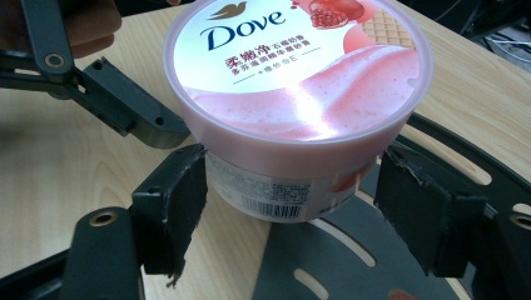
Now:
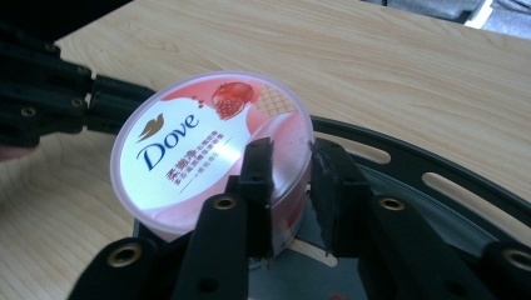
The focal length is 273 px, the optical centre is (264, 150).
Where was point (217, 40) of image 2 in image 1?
hidden
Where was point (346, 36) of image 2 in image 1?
[456, 72]
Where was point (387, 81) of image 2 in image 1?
[482, 120]
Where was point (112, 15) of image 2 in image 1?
out of view
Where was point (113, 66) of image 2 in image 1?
hidden
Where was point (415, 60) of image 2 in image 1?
[515, 112]
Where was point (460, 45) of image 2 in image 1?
out of view
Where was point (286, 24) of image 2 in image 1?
hidden
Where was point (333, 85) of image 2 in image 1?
[432, 106]
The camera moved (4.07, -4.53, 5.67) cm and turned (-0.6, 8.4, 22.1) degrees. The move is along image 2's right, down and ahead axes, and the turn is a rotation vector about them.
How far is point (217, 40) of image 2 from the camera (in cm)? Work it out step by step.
In image 1: hidden, so can't triangulate
Depth by eye ≈ 31.2 cm
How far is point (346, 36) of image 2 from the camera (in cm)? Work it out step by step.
In image 1: (456, 72)
Lens distortion: small
Without the rotation = (456, 72) rotated by (0.6, -8.4, -22.1) degrees = (364, 20)
Shift in x = 364 - 346 = 18 px
Pixels from centre = 364 - 264 = 100 px
Depth = (focal length * move right - pixels from centre * move ahead) / shift = (273 * 4.07 - 100 * 5.67) / 18 = (1111.11 - 567) / 18 = 544.11 / 18 = 30.2 cm
